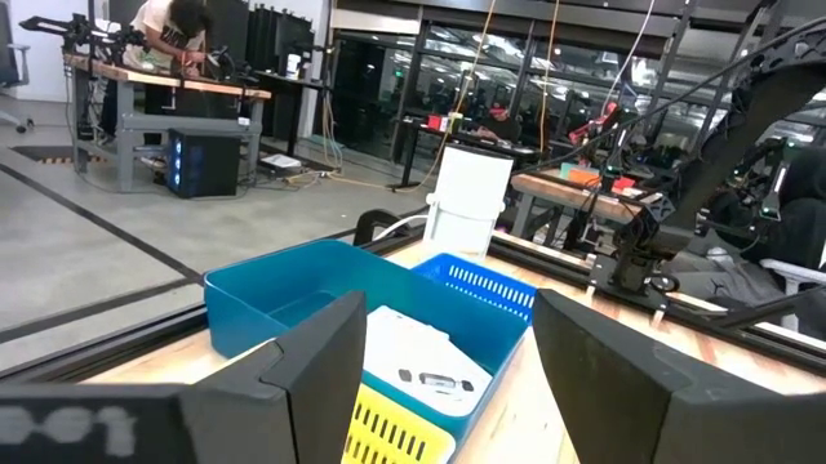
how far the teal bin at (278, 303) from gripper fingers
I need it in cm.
38.0 cm

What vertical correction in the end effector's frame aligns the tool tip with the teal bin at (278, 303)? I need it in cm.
down 16.7 cm

